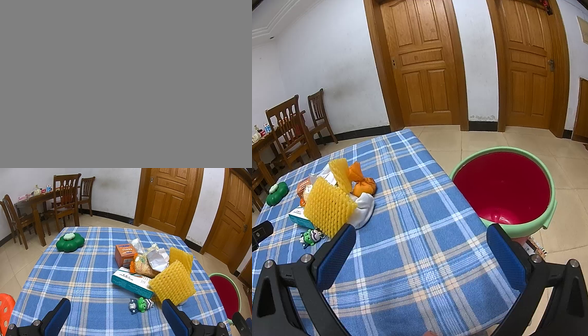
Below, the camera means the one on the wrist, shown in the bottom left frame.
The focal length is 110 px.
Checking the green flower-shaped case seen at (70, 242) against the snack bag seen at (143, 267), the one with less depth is the snack bag.
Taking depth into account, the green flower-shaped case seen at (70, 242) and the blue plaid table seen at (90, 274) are 134 mm apart.
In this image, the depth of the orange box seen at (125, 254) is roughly 248 mm.
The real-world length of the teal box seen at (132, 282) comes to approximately 81 mm.
